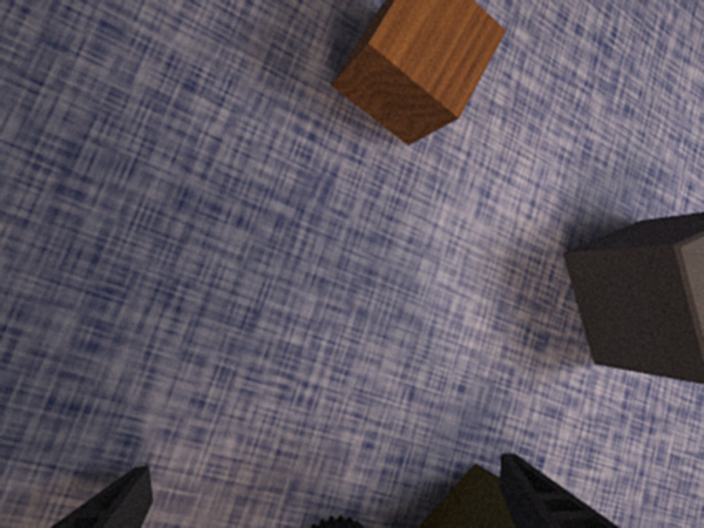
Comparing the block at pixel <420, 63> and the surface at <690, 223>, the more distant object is the surface at <690, 223>.
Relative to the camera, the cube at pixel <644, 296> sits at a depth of 7.3 inches.
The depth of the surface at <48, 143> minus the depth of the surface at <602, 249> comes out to -2.0 inches.
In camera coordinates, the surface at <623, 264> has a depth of 7.4 inches.
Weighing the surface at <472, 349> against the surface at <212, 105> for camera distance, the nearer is the surface at <212, 105>.
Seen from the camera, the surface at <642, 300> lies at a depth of 7.3 inches.
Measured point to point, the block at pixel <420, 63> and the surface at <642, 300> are 4.8 inches apart.
